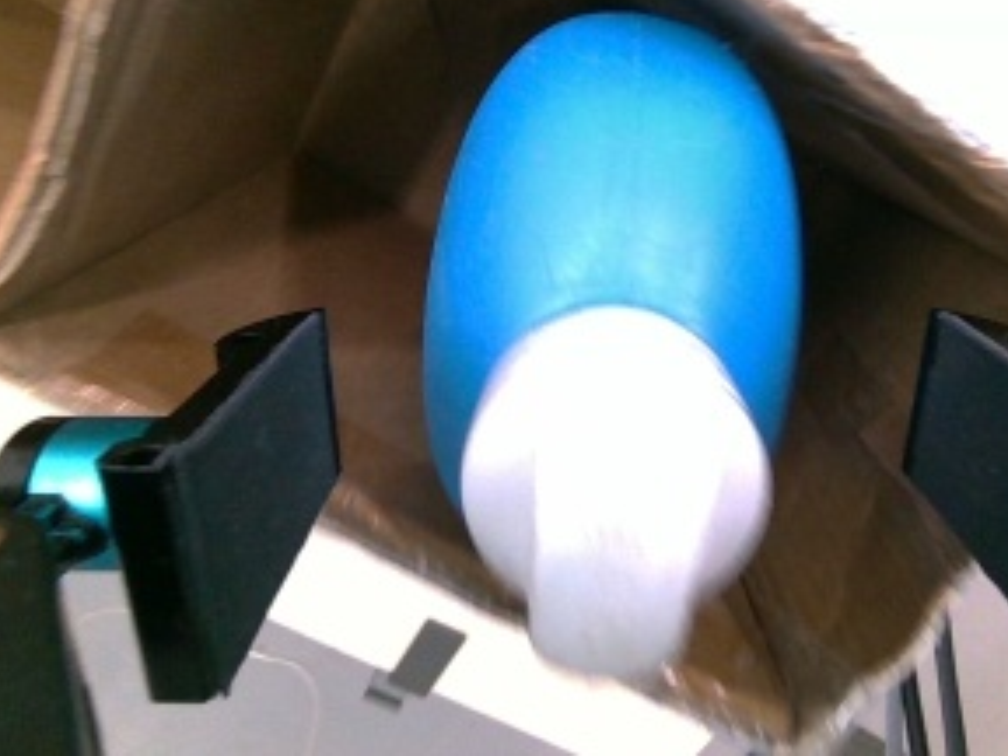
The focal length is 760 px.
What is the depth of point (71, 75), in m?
0.099
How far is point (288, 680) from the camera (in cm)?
36.7
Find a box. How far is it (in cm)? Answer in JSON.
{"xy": [274, 47], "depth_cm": 18.2}
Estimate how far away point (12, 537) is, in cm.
6.1
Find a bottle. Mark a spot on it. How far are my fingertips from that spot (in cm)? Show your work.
Where the fingertips would meet: pixel (621, 386), depth ≈ 11.4 cm
Bottle: pixel (614, 274), depth ≈ 9.0 cm
Ahead = object depth - fingertip depth = 9.0 - 11.4 = -2.4 cm
Right of the fingertips ≈ -0.3 cm
Down from the fingertips ≈ -1.5 cm
Distance = √(ahead² + right² + down²) = √((-2.4)² + (-0.3)² + (-1.5)²) = 2.8 cm
